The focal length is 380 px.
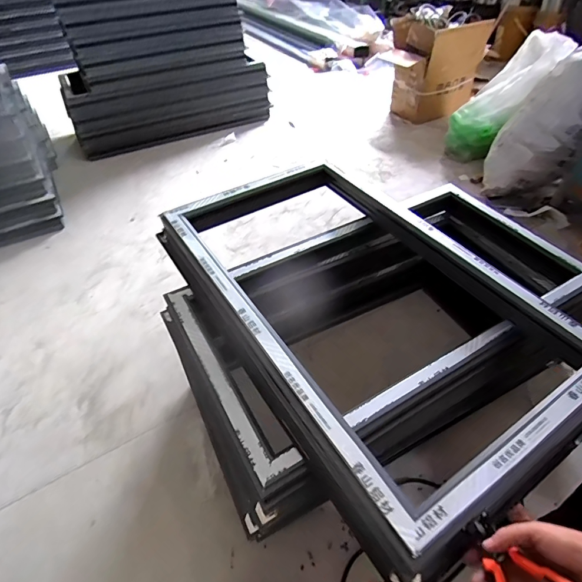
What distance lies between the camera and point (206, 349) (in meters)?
0.742

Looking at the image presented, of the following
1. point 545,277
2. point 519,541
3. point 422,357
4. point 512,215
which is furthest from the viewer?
point 512,215

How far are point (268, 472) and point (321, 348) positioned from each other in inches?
36.11

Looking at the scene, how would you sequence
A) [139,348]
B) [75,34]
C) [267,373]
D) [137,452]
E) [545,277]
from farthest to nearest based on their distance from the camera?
1. [75,34]
2. [139,348]
3. [137,452]
4. [545,277]
5. [267,373]

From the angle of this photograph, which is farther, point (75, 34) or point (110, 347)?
point (75, 34)

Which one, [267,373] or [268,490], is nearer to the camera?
[268,490]

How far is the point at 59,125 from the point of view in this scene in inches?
86.65

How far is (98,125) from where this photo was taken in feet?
7.196

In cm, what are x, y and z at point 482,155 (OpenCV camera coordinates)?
(106.2, -74.5, 207.6)

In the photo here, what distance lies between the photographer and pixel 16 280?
1.579 m

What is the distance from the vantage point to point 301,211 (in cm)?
175.9

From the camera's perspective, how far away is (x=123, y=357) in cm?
123.2

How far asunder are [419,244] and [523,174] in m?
1.244

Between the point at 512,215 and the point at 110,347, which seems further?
the point at 512,215

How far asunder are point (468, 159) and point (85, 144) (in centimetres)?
211.5

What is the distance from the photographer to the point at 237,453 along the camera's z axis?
60.7cm

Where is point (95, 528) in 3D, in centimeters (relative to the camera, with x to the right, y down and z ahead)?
(-46.3, 56.8, 90.1)

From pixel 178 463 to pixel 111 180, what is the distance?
5.297 feet

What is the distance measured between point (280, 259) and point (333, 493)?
53.9 cm

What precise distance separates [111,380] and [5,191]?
3.089 feet

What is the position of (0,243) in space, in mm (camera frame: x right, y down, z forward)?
(-1169, -185, 1643)

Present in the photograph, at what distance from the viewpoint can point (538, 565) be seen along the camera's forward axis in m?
0.358

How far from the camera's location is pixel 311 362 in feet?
4.858
